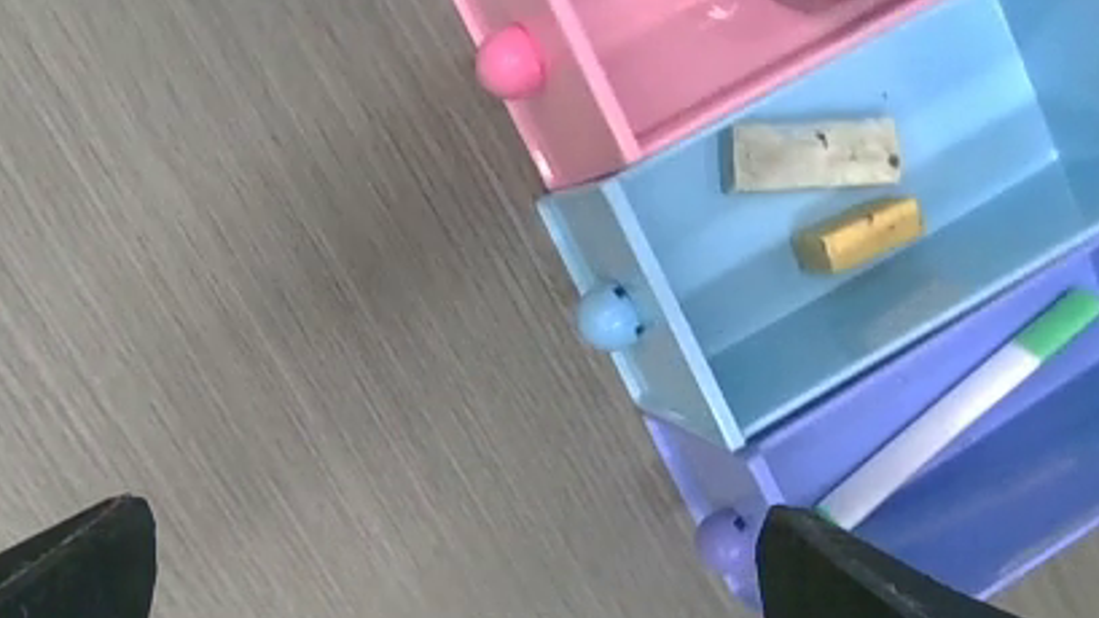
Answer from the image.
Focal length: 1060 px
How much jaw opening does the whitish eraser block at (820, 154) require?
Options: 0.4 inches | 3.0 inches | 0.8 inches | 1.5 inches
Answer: 0.8 inches
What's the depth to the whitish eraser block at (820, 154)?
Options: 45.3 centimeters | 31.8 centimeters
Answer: 31.8 centimeters
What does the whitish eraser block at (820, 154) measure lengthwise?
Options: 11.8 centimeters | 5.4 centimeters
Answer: 5.4 centimeters
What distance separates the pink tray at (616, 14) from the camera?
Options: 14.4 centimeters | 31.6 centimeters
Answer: 31.6 centimeters
